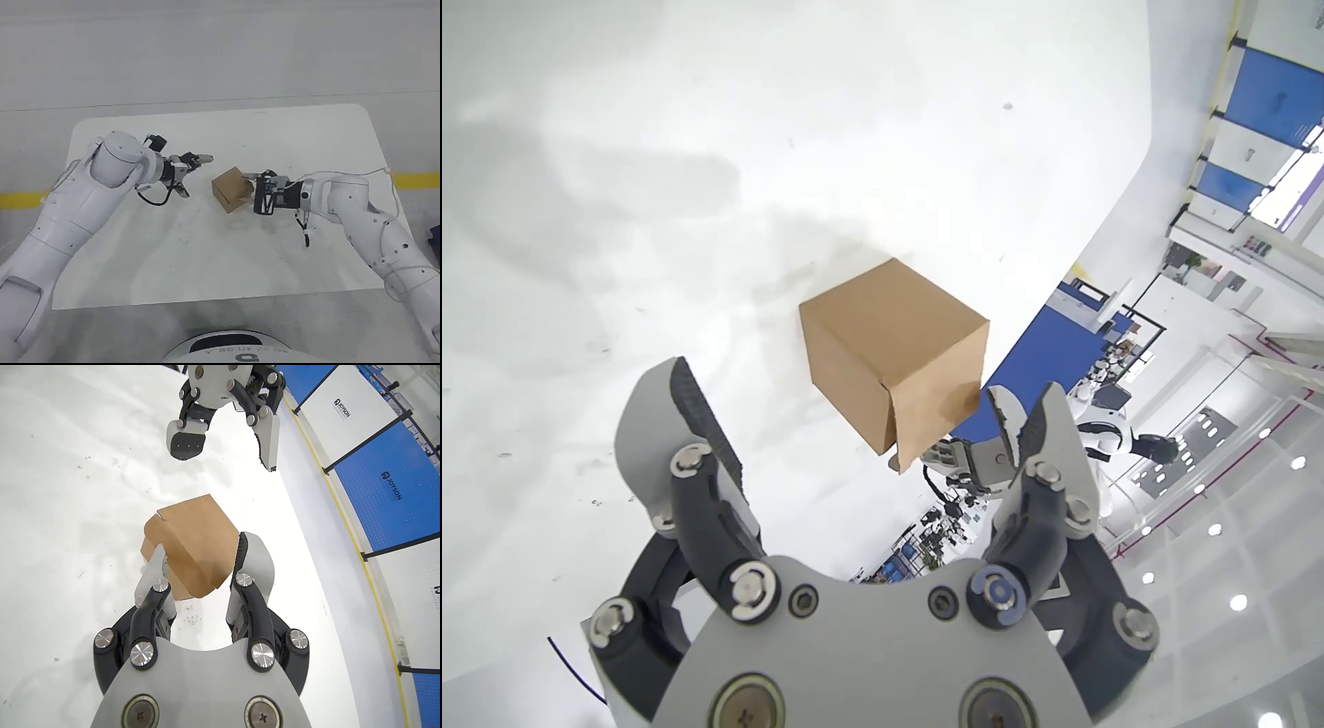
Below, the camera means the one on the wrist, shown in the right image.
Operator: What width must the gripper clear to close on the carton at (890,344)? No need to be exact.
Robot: 12 cm.
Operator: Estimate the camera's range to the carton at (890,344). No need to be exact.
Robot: 18 cm.
